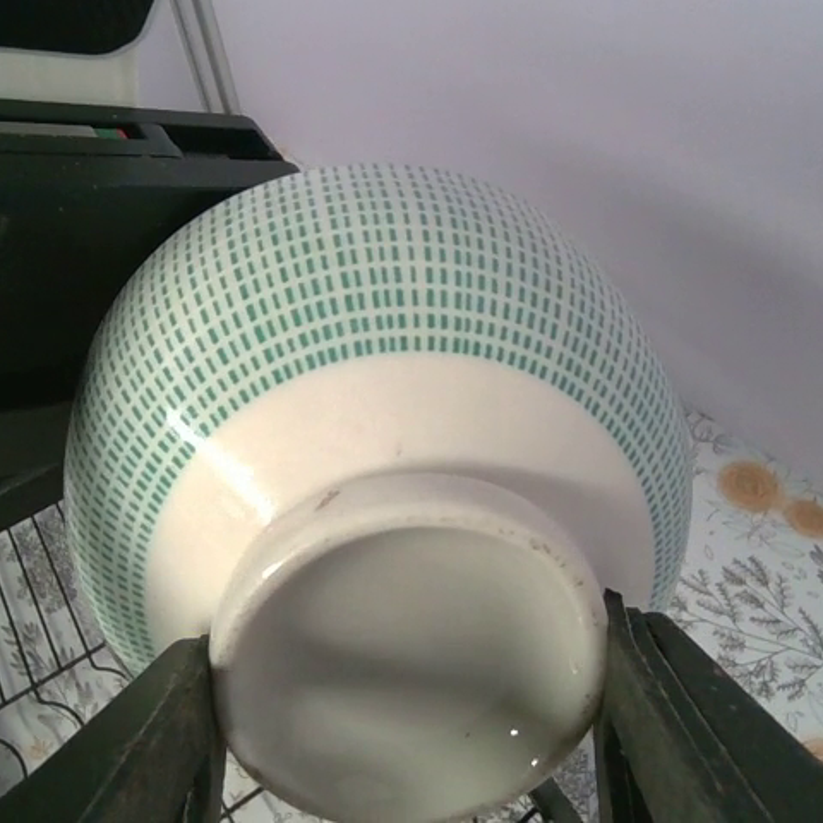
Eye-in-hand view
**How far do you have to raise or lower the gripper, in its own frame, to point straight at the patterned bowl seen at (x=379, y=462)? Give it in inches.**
up 1.2

